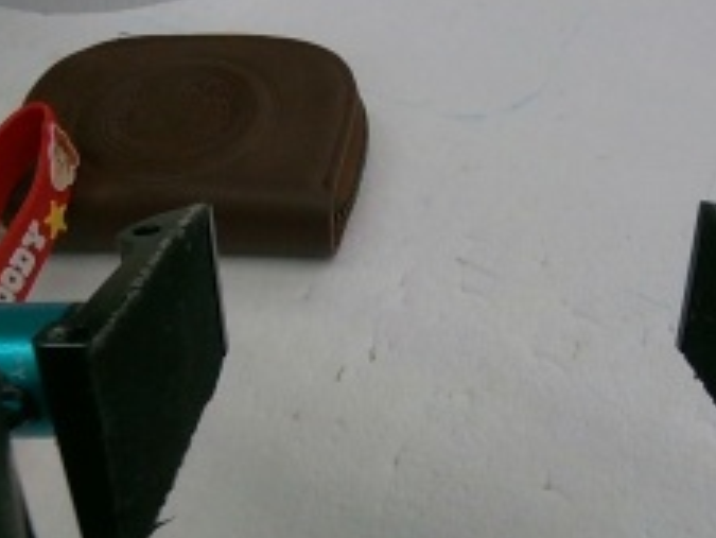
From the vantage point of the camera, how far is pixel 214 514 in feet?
0.534

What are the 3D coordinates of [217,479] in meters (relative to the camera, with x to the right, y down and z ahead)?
(-0.034, 0.051, 0.168)

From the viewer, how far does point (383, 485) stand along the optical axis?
0.166m

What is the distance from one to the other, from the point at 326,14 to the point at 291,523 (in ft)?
0.737

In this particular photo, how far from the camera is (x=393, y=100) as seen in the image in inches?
10.44

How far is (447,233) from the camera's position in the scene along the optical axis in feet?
0.720

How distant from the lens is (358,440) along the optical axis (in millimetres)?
173

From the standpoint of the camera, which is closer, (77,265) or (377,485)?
(377,485)

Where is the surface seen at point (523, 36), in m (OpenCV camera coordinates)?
(0.071, -0.099, 0.292)

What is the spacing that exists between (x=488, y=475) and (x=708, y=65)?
0.681 ft

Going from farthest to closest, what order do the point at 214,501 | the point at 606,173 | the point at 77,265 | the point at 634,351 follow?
the point at 606,173, the point at 77,265, the point at 634,351, the point at 214,501

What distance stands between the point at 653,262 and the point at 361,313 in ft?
0.303

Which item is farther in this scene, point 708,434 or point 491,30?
point 491,30

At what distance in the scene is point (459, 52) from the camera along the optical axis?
28.6 cm

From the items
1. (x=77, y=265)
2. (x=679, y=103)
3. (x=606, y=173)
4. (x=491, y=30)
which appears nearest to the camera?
(x=77, y=265)

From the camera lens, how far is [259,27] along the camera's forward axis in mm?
300

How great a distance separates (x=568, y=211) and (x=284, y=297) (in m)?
0.097

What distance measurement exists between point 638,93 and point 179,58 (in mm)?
171

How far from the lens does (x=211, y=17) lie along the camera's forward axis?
306 mm

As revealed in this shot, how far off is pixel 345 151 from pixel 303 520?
0.345ft

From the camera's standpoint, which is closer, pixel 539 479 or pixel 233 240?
pixel 539 479

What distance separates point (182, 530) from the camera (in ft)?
0.527

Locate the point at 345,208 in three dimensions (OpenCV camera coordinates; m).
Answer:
(-0.003, -0.018, 0.206)
